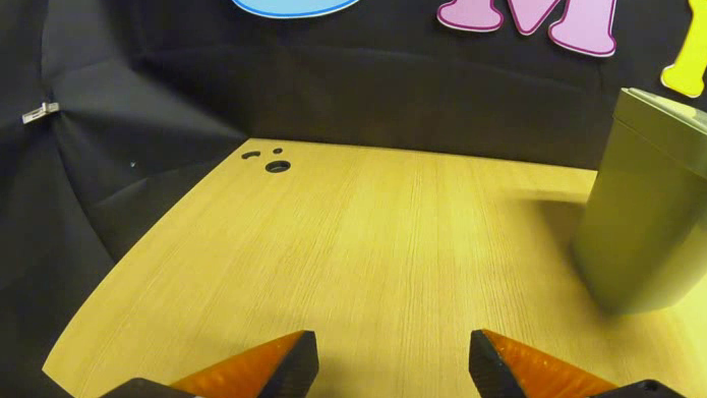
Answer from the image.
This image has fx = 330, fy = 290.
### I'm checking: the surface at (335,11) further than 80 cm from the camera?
no

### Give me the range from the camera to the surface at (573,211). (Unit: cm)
50.3

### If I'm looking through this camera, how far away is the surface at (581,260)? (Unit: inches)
14.7

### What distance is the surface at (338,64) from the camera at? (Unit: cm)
54.9

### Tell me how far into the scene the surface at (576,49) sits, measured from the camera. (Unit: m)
0.420

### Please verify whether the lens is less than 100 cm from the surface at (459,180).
yes

